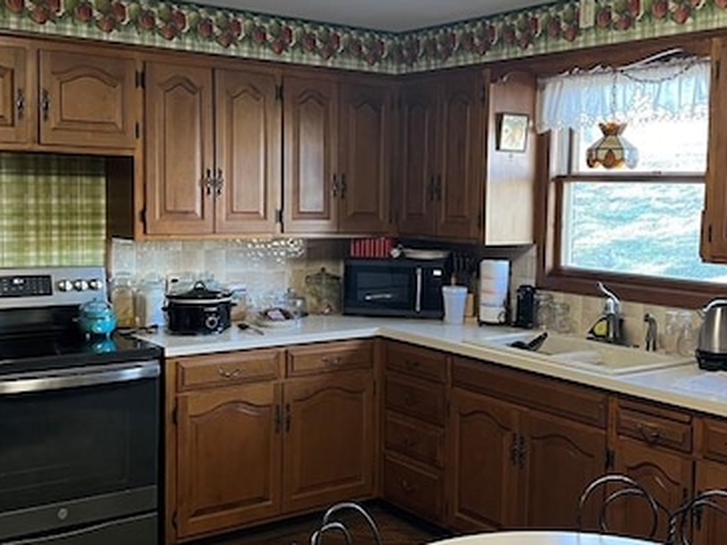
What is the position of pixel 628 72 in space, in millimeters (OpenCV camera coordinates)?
(1060, -800, 3649)

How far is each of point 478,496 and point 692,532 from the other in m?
1.05

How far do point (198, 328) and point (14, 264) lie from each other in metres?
0.81

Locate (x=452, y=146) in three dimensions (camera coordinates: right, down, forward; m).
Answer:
(0.41, -0.59, 4.28)

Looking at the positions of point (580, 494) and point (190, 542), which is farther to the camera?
point (190, 542)

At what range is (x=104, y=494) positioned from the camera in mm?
3585

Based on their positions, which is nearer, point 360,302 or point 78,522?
point 78,522

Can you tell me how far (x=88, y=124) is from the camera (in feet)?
12.5

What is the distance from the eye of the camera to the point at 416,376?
13.4ft

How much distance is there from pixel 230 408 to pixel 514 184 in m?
1.59

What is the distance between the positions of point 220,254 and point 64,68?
1.16m

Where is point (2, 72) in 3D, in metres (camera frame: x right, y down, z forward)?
(-1.37, -0.76, 3.59)

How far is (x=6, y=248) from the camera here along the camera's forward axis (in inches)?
156

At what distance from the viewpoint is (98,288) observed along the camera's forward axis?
162 inches

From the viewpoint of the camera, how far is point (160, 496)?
377 cm

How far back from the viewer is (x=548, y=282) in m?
4.17

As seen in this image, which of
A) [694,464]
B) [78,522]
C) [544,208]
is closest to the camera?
[694,464]

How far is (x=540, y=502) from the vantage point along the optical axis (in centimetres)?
348

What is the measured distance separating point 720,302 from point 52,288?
2.71 m

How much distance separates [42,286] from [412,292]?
1.67 meters

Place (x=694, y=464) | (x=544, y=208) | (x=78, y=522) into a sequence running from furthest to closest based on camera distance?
(x=544, y=208) > (x=78, y=522) > (x=694, y=464)

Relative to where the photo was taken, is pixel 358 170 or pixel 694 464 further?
pixel 358 170

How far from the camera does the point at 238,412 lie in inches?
154
